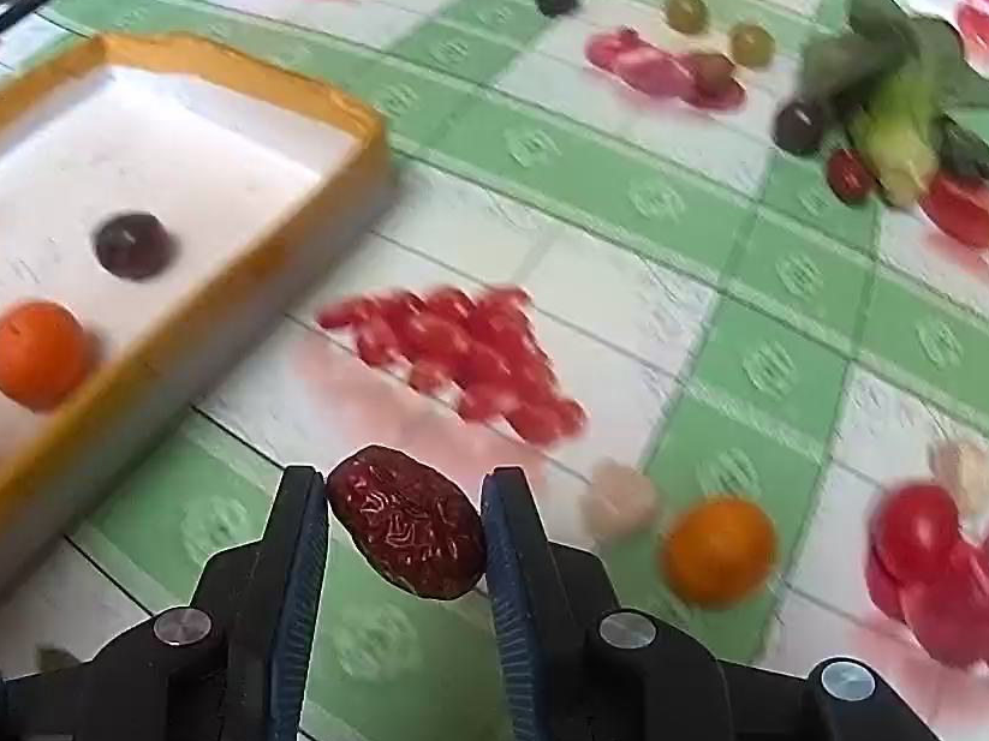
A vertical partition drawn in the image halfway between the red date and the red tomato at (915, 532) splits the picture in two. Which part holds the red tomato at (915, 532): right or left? Right.
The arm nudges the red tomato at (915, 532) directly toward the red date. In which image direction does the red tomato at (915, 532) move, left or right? Left.
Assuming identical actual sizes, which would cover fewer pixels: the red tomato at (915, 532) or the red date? The red tomato.
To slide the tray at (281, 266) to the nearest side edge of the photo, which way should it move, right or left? Left.
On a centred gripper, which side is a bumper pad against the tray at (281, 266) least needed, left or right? Right.
